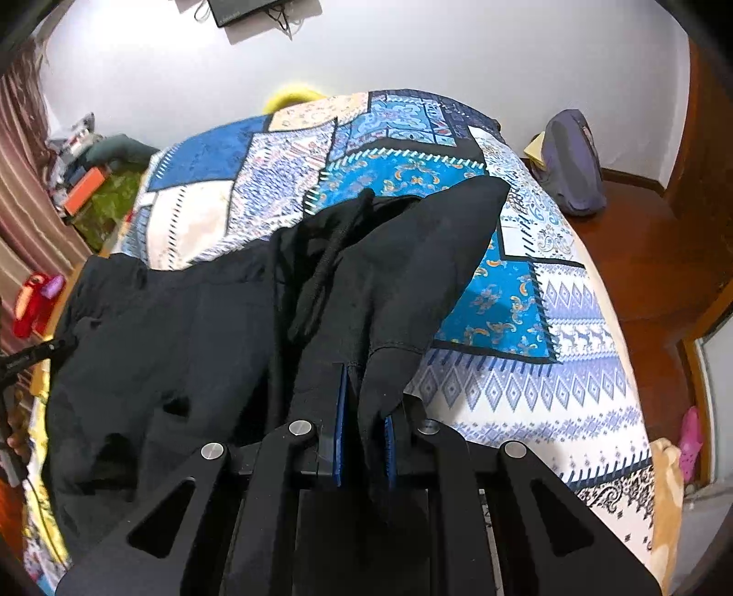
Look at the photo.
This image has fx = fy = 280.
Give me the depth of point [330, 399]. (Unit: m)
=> 0.092
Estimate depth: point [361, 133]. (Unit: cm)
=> 36.9
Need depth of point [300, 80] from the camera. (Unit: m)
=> 0.888
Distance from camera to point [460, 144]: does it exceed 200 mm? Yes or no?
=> yes
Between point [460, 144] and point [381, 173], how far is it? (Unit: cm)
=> 14.1
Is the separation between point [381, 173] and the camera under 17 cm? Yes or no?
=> no
